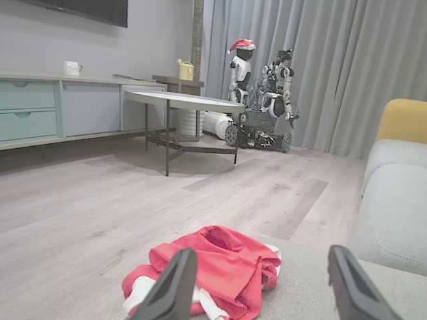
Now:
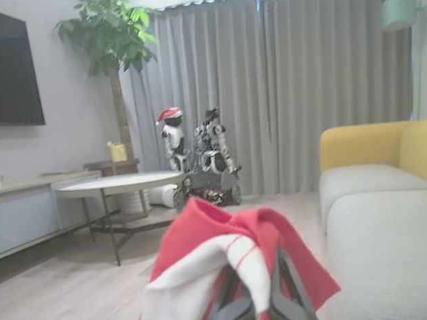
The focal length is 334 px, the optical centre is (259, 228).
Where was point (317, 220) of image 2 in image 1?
[357, 183]
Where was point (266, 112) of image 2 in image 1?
[339, 67]
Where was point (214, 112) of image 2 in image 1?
[287, 53]
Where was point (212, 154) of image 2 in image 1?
[273, 96]
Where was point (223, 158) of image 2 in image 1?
[283, 103]
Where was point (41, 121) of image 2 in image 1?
[123, 23]
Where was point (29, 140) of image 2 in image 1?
[110, 39]
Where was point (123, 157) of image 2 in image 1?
[189, 77]
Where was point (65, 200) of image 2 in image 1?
[131, 104]
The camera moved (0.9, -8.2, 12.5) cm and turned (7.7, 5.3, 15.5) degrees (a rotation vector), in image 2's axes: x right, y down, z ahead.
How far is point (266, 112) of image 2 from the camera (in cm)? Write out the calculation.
Same point in image 1: (339, 67)
Lens distortion: small
Without the rotation = (339, 67) rotated by (-7.7, -5.3, -15.5) degrees = (267, 110)
Parallax in y = 110 - 112 = -2 px, too small to triangulate
Depth by eye ~ 371.1 cm
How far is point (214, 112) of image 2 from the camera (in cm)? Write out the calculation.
Same point in image 1: (287, 53)
Lens distortion: small
Without the rotation = (287, 53) rotated by (-7.7, -5.3, -15.5) degrees = (216, 109)
Parallax in y = 109 - 112 = -3 px, too small to triangulate
Depth by eye ~ 346.3 cm
